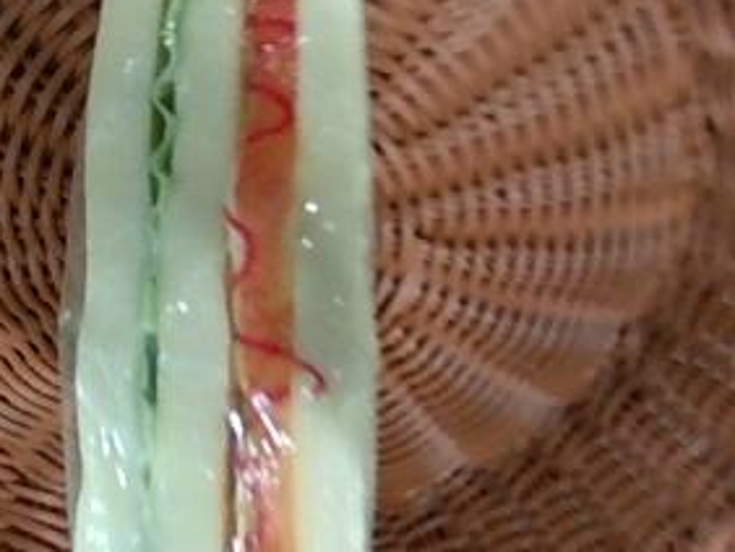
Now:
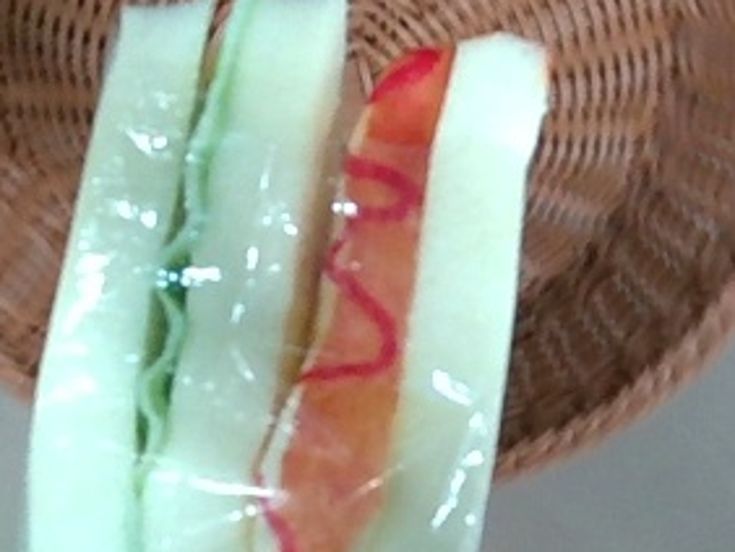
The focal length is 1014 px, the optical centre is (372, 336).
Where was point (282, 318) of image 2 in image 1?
moved
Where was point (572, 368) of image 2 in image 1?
out of view
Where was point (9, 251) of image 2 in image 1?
out of view
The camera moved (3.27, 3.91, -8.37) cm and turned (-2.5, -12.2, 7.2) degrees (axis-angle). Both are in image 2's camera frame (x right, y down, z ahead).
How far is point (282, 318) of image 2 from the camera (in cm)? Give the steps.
In image 1: it moved, so can't triangulate
Depth by eye: about 11.6 cm
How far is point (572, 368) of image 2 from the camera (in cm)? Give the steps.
In image 1: out of view, so can't triangulate
Depth by eye: about 35.8 cm
